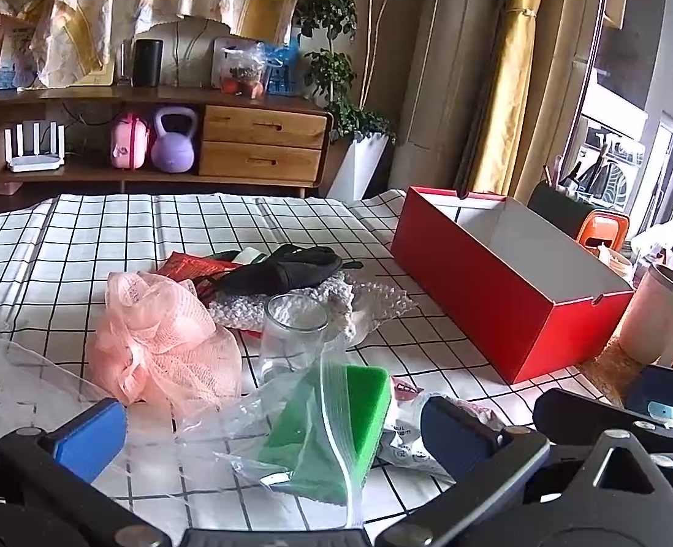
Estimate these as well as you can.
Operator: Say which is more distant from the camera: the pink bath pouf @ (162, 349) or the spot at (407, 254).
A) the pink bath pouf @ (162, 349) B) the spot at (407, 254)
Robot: B)
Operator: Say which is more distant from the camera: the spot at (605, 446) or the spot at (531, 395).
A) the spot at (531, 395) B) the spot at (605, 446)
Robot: A)
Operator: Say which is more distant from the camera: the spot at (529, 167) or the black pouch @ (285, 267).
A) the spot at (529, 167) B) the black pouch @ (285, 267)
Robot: A)
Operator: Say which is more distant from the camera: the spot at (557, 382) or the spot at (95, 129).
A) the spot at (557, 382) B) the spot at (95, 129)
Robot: B)
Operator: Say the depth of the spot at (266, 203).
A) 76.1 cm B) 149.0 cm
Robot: A)
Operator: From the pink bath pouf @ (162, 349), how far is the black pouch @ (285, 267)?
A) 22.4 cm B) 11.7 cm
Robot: B)
